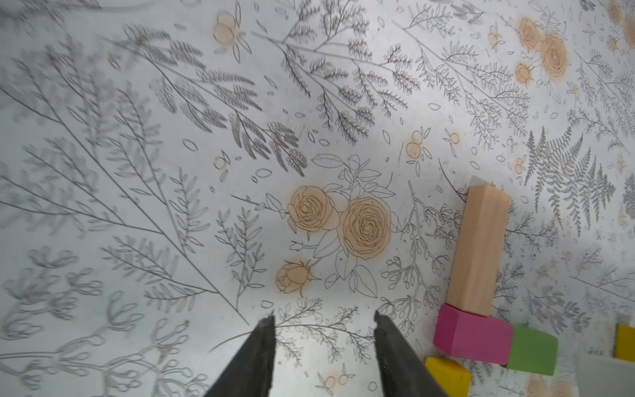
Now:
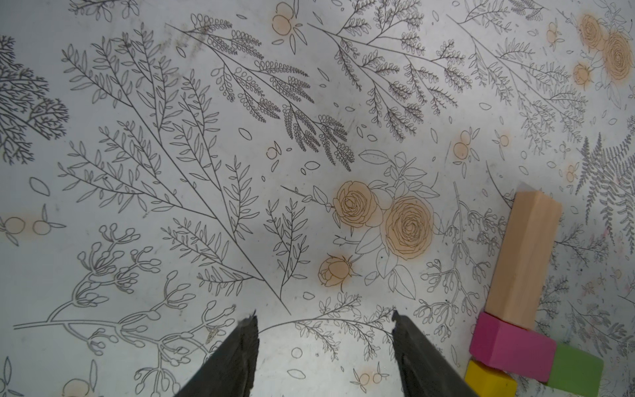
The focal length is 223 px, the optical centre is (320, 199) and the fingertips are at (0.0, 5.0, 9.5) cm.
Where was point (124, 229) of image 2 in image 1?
[58, 252]
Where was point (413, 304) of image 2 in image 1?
[375, 303]
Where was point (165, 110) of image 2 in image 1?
[99, 124]
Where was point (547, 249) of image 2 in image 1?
[499, 239]
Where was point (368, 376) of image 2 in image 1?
[334, 378]
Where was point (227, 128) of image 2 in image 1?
[170, 140]
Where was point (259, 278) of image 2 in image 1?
[213, 290]
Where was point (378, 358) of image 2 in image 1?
[342, 360]
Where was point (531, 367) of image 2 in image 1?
[491, 352]
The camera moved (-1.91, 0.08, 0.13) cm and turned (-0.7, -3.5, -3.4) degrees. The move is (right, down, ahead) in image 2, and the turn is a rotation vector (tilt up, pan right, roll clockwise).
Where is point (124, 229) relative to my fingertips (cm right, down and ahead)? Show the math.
In image 1: (58, 252)
Lens distortion: small
With the camera's turn undone = (58, 252) rotated by (0.7, 3.5, 3.4) degrees = (86, 232)
Shift in x = 86 - 124 = -38 px
Pixels from centre = 86 - 320 = -234 px
Depth = (focal length · move right - pixels from centre · move ahead) / shift = (223 · (-1.91) - (-234) · 0.13) / (-38) = (-425.93 - (-30.42)) / (-38) = -395.51 / (-38) = 10.4 cm
Right of the camera = (x - centre x) · depth / focal length = (124 - 320) · 10.4 / 223 = -9.1 cm
Down from the camera = (y - centre y) · depth / focal length = (229 - 199) · 10.4 / 223 = 1.4 cm
Offset = (right, down, depth) - fingertips = (-9.1, 1.4, 10.4) - (0.0, 5.0, 9.5) = (-9.1, -3.6, 0.9) cm
If I closed now, would that point be between the fingertips? no
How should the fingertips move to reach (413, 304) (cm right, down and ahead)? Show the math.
In image 1: (375, 303)
Lens distortion: small
With the camera's turn undone = (375, 303) rotated by (0.7, 3.5, 3.4) degrees = (383, 305)
Shift in x = 383 - 413 = -30 px
Pixels from centre = 383 - 320 = 63 px
Depth = (focal length · move right - pixels from centre · move ahead) / shift = (223 · (-1.91) - 63 · 0.13) / (-30) = (-425.93 - 8.19) / (-30) = -434.12 / (-30) = 14.5 cm
Right of the camera ≈ 6.0 cm
Down from the camera ≈ 6.4 cm
Offset = (right, down, depth) - fingertips = (6.0, 6.4, 14.5) - (0.0, 5.0, 9.5) = (6.0, 1.4, 5.0) cm
If I closed now, would that point be between the fingertips? no
